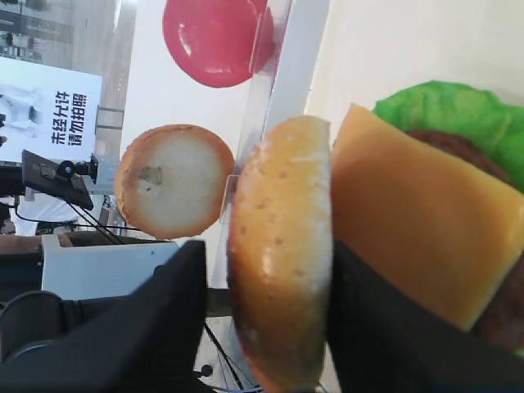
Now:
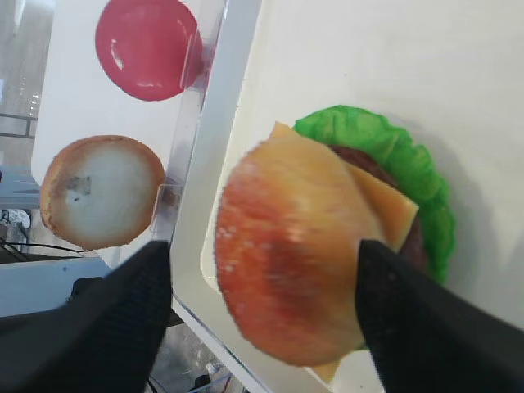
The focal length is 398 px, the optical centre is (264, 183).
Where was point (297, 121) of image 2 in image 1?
[378, 102]
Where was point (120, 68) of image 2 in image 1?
[189, 54]
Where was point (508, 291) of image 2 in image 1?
out of view
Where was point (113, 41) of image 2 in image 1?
[181, 25]
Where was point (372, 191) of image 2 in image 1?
[476, 189]
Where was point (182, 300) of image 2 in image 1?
hidden
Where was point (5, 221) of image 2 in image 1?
[106, 205]
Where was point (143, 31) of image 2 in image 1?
[211, 13]
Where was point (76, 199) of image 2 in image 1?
[148, 189]
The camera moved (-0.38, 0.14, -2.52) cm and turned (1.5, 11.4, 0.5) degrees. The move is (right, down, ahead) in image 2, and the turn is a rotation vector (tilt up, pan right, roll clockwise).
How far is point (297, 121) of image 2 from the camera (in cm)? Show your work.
In image 1: (378, 102)
Lens distortion: small
With the camera's turn undone = (378, 102) rotated by (-1.5, -11.4, -0.5) degrees = (295, 115)
Disparity in y = 115 - 121 = -6 px, too small to triangulate
Depth: about 22.3 cm
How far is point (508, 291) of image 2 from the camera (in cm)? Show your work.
In image 1: out of view, so can't triangulate
Depth: about 17.0 cm
